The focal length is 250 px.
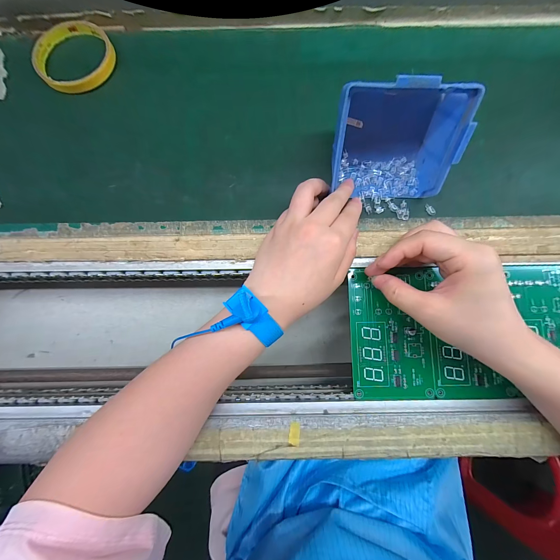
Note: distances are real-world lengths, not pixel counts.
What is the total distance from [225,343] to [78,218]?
0.657ft

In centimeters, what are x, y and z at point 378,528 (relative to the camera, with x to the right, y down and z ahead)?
(10.8, 27.3, 27.6)

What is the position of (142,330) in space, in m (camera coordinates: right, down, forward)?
(-0.195, 0.071, 0.355)

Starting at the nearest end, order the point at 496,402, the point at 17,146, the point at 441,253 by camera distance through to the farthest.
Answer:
the point at 441,253 → the point at 496,402 → the point at 17,146

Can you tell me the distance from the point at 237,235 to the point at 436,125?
208mm

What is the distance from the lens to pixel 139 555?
17.8 cm

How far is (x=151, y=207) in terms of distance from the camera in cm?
25.2

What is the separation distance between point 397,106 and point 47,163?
1.142 feet

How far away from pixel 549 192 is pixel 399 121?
0.18m

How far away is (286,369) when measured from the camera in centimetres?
31.7

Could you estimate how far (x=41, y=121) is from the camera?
26.9cm

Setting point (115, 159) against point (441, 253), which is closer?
point (441, 253)

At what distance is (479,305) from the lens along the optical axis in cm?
17.5

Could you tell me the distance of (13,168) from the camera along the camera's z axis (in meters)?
0.26

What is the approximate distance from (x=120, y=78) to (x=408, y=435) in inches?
18.40

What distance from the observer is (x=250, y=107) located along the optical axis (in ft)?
0.90

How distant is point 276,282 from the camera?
0.671 feet

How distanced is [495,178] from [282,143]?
22.6 centimetres

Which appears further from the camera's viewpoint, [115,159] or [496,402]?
[115,159]

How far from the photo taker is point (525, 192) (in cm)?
26.1

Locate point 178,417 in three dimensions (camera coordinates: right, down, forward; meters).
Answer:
(-0.074, 0.100, 0.183)

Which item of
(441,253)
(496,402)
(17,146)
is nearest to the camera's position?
(441,253)
